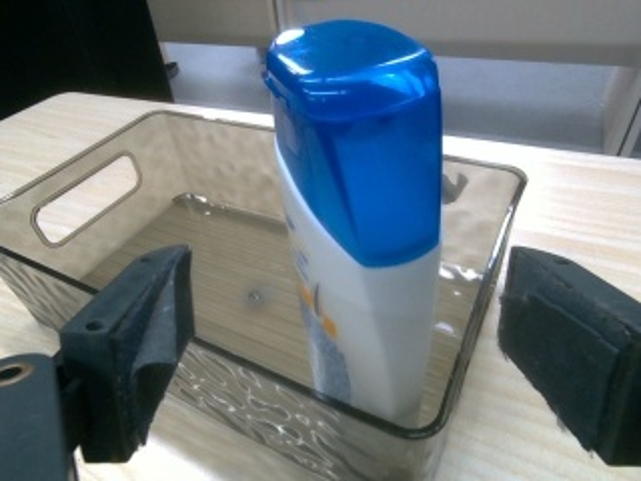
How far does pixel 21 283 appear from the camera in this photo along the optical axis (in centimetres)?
22.9

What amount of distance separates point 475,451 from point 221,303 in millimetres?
162

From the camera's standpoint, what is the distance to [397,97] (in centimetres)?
8.2

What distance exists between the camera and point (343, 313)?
0.111 m

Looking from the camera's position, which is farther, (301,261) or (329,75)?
(301,261)

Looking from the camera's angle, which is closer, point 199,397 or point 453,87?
point 199,397

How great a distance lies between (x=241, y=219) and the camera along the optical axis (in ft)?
1.104

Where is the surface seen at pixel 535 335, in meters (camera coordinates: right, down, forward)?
(0.043, 0.019, 0.089)

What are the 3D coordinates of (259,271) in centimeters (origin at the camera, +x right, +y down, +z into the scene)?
(-4.1, 2.1, 29.1)

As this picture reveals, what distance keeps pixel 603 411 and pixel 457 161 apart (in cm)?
18.5

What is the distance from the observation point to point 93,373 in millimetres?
65

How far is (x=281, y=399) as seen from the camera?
0.150 m

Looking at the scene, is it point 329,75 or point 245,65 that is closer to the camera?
point 329,75

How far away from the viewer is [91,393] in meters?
0.066

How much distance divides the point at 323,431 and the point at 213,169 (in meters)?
0.236

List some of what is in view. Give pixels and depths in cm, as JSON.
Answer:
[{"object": "shampoo bottle", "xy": [357, 213], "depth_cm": 9.0}]

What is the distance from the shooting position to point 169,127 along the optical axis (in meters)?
0.325

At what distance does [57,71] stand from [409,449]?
1.369 metres
